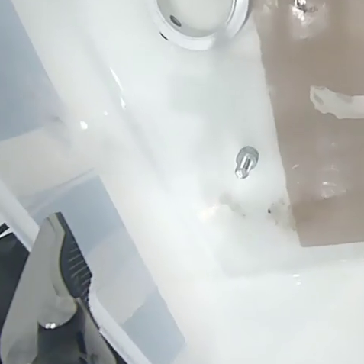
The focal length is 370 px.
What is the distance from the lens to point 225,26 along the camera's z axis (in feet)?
0.574

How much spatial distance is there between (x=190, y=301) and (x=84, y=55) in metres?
0.199

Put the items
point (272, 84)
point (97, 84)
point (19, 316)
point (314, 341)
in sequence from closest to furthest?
point (19, 316), point (272, 84), point (97, 84), point (314, 341)

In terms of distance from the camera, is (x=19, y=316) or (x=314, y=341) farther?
(x=314, y=341)

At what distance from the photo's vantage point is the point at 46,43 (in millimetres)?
214

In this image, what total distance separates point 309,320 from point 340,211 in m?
0.110

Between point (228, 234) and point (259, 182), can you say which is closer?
point (259, 182)

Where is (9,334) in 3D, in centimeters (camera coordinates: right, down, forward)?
(-4.1, 3.7, 9.3)

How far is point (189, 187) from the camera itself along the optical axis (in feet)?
0.783

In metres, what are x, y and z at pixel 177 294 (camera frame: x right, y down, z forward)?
(0.000, 0.091, 0.300)

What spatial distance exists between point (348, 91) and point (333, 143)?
0.030 metres

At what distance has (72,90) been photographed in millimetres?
224

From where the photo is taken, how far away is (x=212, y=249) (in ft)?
0.862

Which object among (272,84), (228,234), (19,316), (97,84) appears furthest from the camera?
(228,234)

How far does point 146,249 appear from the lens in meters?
0.280

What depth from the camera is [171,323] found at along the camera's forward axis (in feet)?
1.034

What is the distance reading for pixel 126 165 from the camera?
0.243m

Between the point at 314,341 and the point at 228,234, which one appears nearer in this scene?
the point at 228,234

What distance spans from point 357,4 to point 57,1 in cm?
15.0

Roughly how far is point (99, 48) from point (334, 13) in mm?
123

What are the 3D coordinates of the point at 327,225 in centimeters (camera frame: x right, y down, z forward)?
(9.6, 2.7, 22.4)

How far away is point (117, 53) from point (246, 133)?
0.083 meters

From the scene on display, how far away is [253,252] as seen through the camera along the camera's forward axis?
254mm
